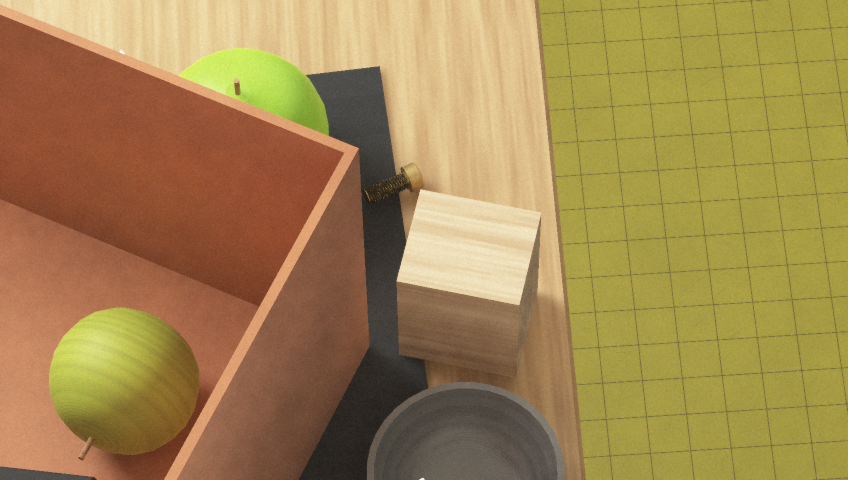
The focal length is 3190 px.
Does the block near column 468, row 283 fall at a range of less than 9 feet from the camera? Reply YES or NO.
YES
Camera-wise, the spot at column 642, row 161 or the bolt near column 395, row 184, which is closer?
The bolt near column 395, row 184
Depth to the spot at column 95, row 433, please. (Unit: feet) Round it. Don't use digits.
Four feet
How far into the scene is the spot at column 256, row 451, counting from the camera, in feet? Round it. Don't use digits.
Four feet
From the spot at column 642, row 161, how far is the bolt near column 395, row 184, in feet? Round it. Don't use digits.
Three feet
